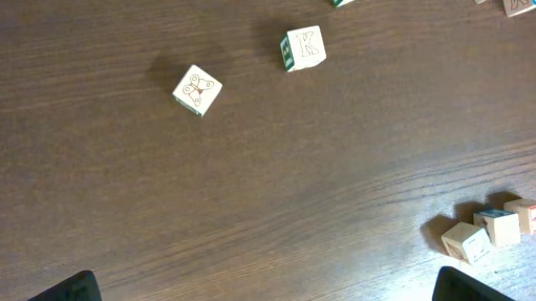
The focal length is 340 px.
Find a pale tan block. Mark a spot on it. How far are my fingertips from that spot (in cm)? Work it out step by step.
Where the fingertips would meet: pixel (266, 288), depth ~ 9.5 cm
Pale tan block: pixel (465, 239), depth ~ 34.5 cm
Forward = object depth - fingertip depth = 34.5 - 9.5 = 25.0 cm
Right of the fingertips ~ 20.0 cm
Down from the fingertips ~ 4.0 cm
Straight-line distance = sqrt(forward**2 + right**2 + down**2) = sqrt(25.0**2 + 20.0**2 + 4.0**2) = 32.3 cm
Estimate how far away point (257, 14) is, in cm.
32.0
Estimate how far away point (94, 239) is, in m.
0.30
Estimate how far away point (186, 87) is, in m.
0.28
